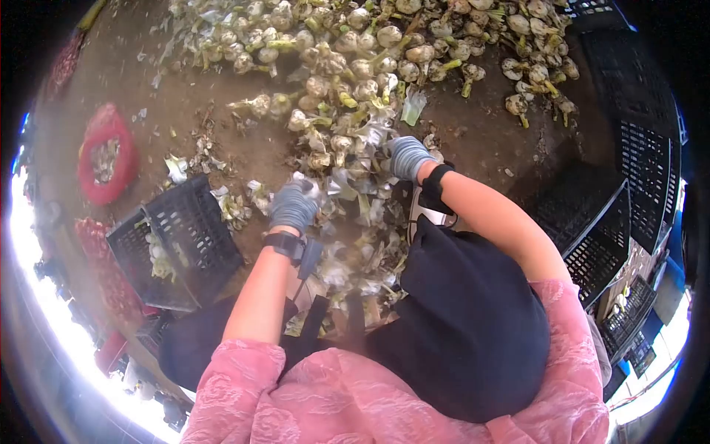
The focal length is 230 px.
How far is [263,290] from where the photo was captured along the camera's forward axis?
29.2cm

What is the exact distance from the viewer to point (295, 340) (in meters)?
0.483

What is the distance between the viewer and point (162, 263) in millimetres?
561

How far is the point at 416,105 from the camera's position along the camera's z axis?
40.4cm

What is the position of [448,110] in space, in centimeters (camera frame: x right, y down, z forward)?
(19.9, -26.1, 39.9)

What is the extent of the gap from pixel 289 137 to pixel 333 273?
32.7 centimetres

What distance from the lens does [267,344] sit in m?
0.267

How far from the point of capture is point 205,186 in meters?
0.500

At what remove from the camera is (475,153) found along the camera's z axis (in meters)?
0.434

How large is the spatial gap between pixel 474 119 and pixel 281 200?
43.4 cm

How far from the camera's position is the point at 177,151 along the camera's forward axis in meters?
0.459

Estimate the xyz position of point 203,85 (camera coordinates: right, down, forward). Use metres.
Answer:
(-0.375, -0.372, 0.387)

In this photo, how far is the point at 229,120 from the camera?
1.417 ft

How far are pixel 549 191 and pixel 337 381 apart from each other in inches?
25.09

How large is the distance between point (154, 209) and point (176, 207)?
0.233 feet

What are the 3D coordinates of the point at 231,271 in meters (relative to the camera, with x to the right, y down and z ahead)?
(-0.349, 0.105, 0.578)
